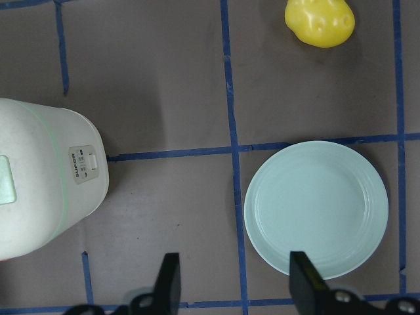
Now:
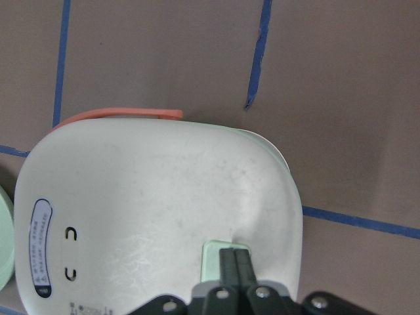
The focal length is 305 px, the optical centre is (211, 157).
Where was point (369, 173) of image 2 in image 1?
[156, 119]
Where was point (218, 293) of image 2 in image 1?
on the gripper
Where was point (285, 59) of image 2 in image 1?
[81, 54]
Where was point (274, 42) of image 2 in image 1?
[71, 45]
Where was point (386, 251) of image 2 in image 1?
[183, 169]
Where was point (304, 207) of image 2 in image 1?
[124, 154]
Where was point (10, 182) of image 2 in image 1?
out of view
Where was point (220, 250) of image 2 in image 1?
moved
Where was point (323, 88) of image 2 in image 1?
[111, 69]
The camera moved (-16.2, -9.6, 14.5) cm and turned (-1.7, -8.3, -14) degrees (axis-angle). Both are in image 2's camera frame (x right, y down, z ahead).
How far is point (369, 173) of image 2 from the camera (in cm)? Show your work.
Same point in image 1: (156, 119)
Lens distortion: small
Without the rotation = (156, 119) rotated by (1.7, 8.3, 14) degrees = (212, 104)
Parallax in x = 212 - 369 = -157 px
Pixels from centre = 212 - 211 = 1 px
Depth = (focal length · move right - pixels from centre · move ahead) / parallax = (305 · (-16.2) - 1 · 14.5) / (-157) = (-4941 - 14.5) / (-157) = -4955.5 / (-157) = 31.6 cm
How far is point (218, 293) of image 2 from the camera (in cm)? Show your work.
Same point in image 1: it moves with the camera, so can't triangulate
Depth ≈ 11.5 cm
